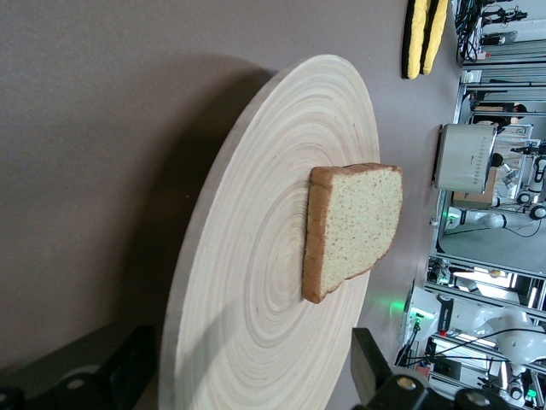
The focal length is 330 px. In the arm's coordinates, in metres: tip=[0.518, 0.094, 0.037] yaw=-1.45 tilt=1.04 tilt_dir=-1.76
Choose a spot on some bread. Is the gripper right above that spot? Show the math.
Bread: pixel (355, 200)
Spot straight below the gripper: (218, 317)
Error right in the picture ≈ 0.161 m
Error up in the picture ≈ 0.021 m
Picture right, in the arm's axes = (cos(yaw), sin(yaw)) = (cos(-1.45), sin(-1.45)) = (0.121, -0.993)
Picture up, in the arm's axes = (-sin(yaw), cos(yaw)) = (0.993, 0.121)
Move = error right * picture right + error up * picture up = 0.161 * (0.121, -0.993) + 0.021 * (0.993, 0.121) = (0.040, -0.157) m
New position = tip + move = (0.518, 0.094) + (0.040, -0.157) = (0.558, -0.063) m
Distance to move = sqrt(0.040^2 + (-0.157)^2) = 0.162 m
Lined up (within 0.02 m)? 0.162 >= 0.02, so no
